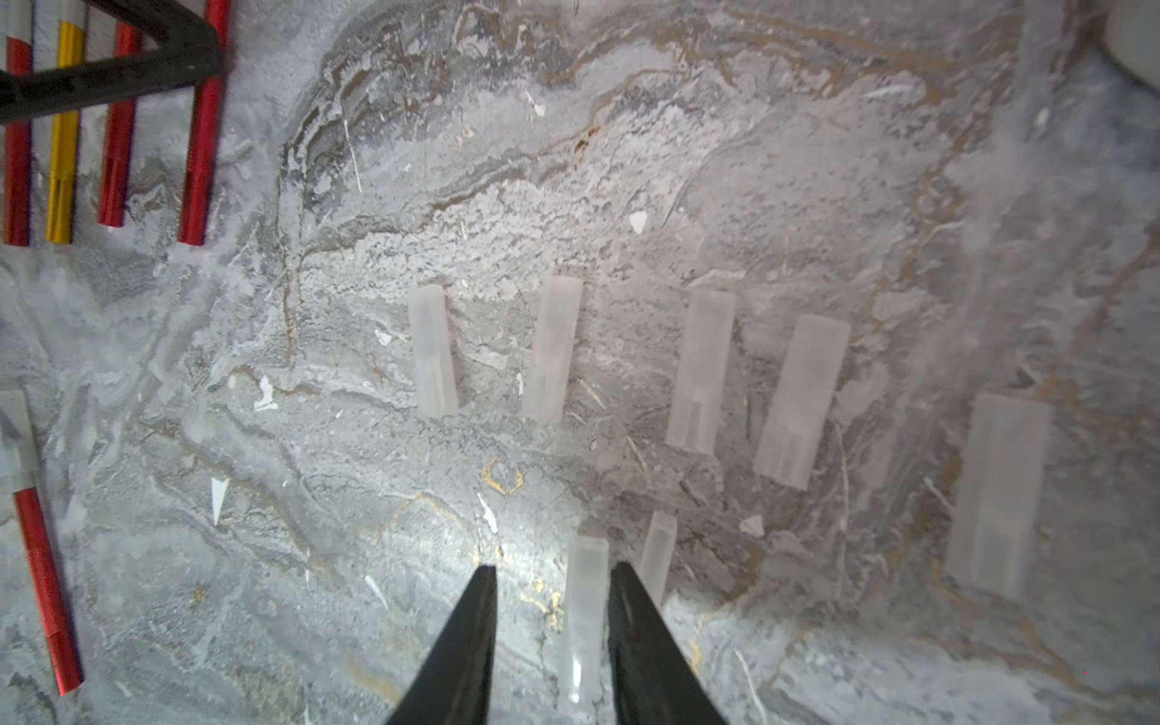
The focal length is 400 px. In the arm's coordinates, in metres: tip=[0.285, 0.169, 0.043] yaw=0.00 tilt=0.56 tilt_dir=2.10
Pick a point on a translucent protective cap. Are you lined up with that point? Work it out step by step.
Translucent protective cap: at (587, 603)
Going straight down, the gripper lands at: (592, 531)
Error right in the image ≈ -0.001 m
Error up in the image ≈ -0.022 m
Image right, in the arm's axes = (cos(yaw), sin(yaw)) = (cos(0.00), sin(0.00)) = (1.000, 0.000)
Image up, in the arm's axes = (-sin(yaw), cos(yaw)) = (0.000, 1.000)
Move = error right × image right + error up × image up = -0.001 × (1.000, 0.000) + (-0.022) × (0.000, 1.000) = (-0.001, -0.022) m
New position = tip + move = (0.285, 0.169) + (-0.001, -0.022) = (0.284, 0.147) m
Distance to move = √((-0.001)² + (-0.022)²) = 0.022 m
Lined up (within 0.02 m)? 0.022 ≥ 0.02, so no
